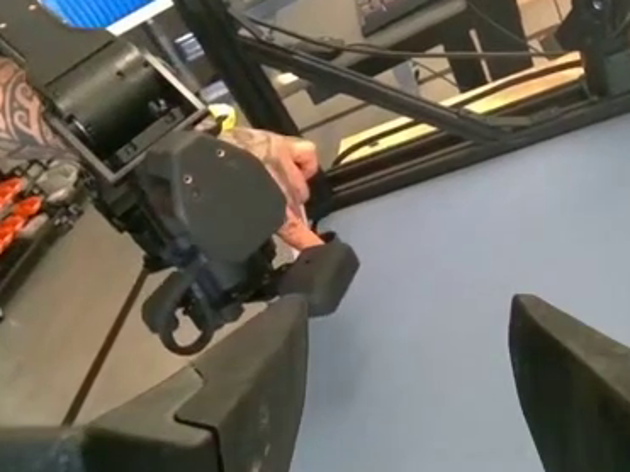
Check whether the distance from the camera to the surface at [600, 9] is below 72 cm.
Yes.
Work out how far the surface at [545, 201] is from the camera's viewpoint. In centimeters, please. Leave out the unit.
51.0
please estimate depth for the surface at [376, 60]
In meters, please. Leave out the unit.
0.876
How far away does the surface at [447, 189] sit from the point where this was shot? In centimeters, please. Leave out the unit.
60.4
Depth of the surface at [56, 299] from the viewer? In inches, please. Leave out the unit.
123.1
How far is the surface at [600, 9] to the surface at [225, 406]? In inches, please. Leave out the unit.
22.1
